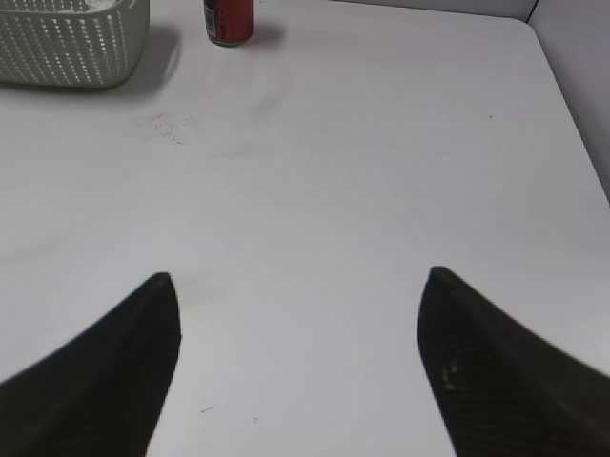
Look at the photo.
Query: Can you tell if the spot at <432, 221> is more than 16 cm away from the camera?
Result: yes
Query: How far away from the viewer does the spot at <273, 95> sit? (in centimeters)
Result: 49
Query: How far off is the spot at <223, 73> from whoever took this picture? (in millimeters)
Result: 511
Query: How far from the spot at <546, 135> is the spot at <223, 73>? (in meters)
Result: 0.35
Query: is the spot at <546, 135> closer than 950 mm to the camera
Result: yes
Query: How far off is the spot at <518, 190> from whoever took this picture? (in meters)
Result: 0.43
